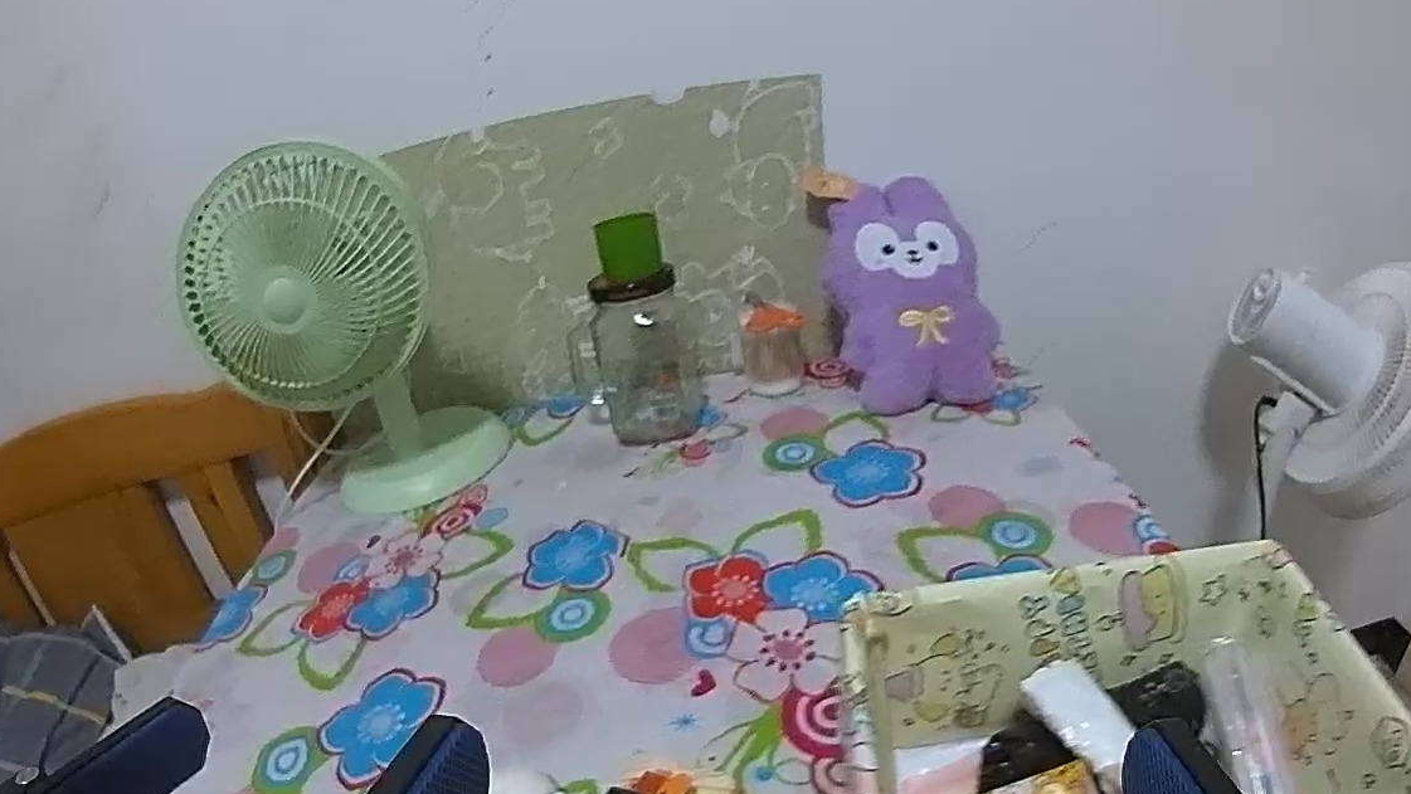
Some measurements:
Input: A crop window starts centred on the image; to move it farther from the fabric basket at <938, 662>, should it slide right or left?
Output: left
Input: Splitting the image down the middle and listing items per half, on which half's list, right or left, does the fabric basket at <938, 662> appear?
Output: right
